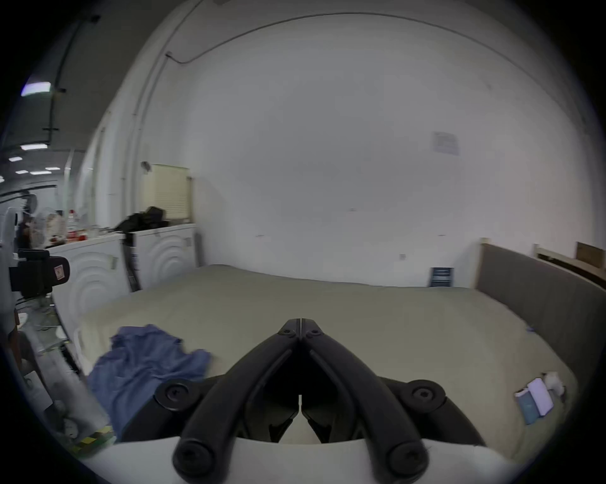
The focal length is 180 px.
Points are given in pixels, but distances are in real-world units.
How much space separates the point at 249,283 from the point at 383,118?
1.372m

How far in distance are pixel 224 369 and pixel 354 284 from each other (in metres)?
0.867

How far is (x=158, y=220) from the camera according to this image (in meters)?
0.995

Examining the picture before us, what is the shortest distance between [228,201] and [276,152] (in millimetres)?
533

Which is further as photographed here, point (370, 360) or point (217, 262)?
point (217, 262)

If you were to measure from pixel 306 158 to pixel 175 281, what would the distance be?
1.167 meters

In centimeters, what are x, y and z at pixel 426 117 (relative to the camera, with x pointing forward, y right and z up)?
(83.8, 84.8, 86.0)

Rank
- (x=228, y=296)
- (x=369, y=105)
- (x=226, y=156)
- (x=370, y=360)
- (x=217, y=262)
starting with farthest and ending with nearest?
(x=217, y=262) > (x=226, y=156) > (x=369, y=105) > (x=228, y=296) > (x=370, y=360)

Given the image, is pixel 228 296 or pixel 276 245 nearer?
pixel 228 296

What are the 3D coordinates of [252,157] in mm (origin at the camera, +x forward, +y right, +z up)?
(1199, -372, 631)

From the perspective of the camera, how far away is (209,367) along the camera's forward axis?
0.378m

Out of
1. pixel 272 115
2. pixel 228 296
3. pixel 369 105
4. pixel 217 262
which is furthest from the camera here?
pixel 217 262

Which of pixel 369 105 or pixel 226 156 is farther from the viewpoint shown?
pixel 226 156

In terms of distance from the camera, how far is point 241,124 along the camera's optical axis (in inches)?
46.41

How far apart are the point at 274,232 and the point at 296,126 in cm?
76.4

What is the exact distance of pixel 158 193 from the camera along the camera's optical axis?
104.6 cm

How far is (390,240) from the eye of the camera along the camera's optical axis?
1045 millimetres

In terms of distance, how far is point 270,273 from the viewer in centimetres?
130.3

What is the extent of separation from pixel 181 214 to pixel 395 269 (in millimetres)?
1690

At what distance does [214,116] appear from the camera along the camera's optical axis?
1.229 meters

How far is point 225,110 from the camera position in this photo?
3.910 feet

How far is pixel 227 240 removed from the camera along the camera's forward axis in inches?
54.06

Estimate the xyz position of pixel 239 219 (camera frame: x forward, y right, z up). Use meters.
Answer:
(1.311, -0.489, 0.176)
